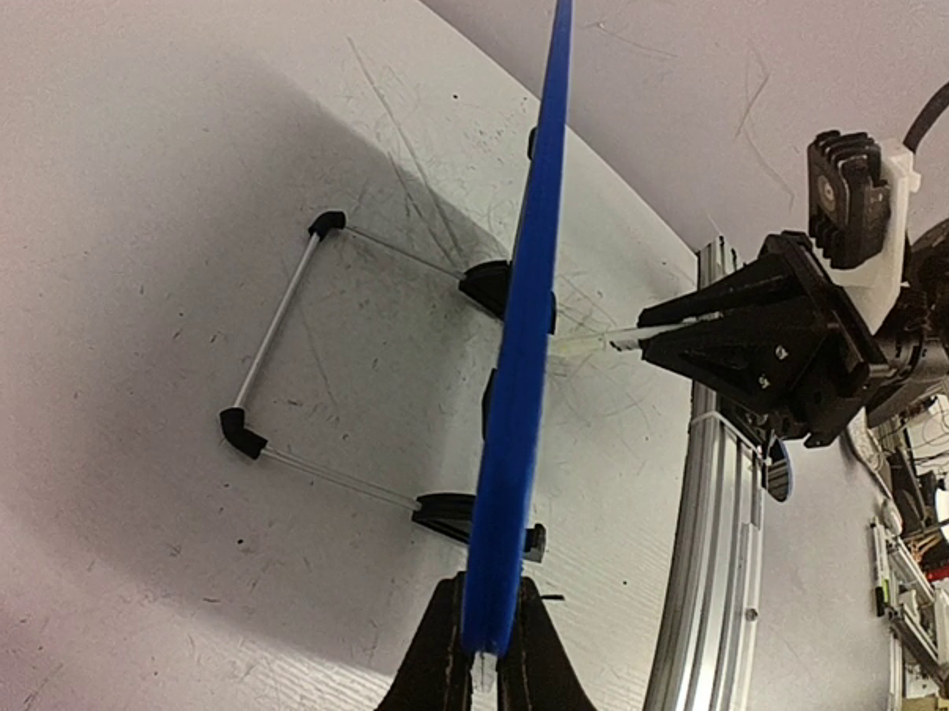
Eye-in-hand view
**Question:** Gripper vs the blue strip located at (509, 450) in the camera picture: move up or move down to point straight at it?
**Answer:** up

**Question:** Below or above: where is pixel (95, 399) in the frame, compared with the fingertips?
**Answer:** above

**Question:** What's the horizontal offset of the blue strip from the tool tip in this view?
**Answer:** right 0.2 cm

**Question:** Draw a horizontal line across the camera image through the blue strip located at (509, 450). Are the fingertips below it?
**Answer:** yes

